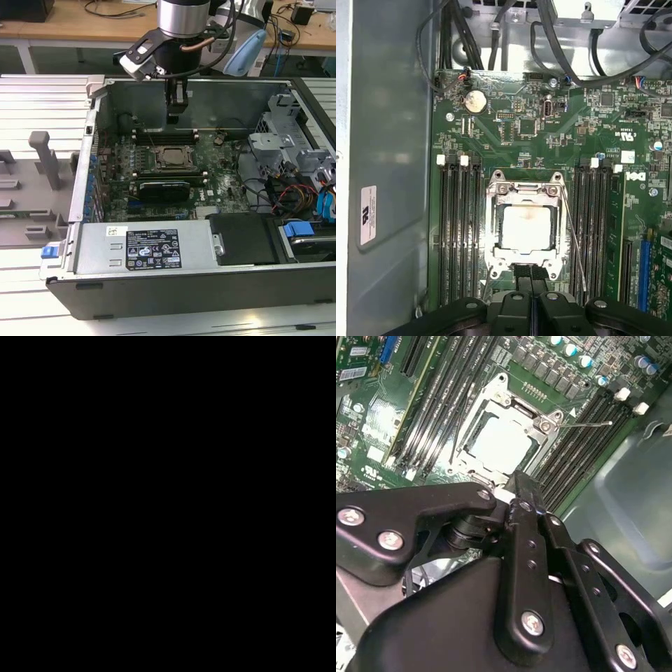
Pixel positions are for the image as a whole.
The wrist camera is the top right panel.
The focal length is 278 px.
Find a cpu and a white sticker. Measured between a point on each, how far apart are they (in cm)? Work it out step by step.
Cpu: pixel (529, 228), depth ≈ 25.8 cm
White sticker: pixel (369, 213), depth ≈ 15.2 cm
Offset in the image plane ≈ 9.9 cm
Depth offset = 25.8 - 15.2 = 10.6 cm
Distance = sqrt(offset in the image plane^2 + depth offset^2) = sqrt(9.9^2 + 10.6^2) = 14.5 cm
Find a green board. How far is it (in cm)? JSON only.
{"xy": [522, 140], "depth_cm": 26.4}
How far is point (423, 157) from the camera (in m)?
0.25
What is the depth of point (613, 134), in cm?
26.6
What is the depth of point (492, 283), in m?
0.27
